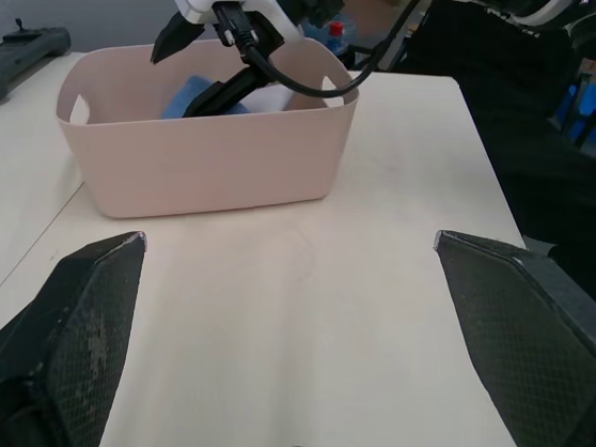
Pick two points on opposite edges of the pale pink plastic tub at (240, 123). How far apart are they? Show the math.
Physical size ≈ 20.9 cm
Opposite edges: (66, 137), (352, 115)
Apparent size = sqrt((352 - 66)^2 + (137 - 115)^2) = 287 px
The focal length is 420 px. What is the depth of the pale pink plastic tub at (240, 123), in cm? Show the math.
Depth = focal length * physical size / apparent size = 420 * 20.9 / 287 = 30.6 cm
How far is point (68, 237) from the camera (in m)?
0.35
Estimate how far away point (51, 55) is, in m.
0.67
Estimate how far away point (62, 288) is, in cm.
6.7
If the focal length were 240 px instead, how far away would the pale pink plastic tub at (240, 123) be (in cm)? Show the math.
Depth = focal length * physical size / apparent size = 240 * 20.9 / 287 = 17.5 cm
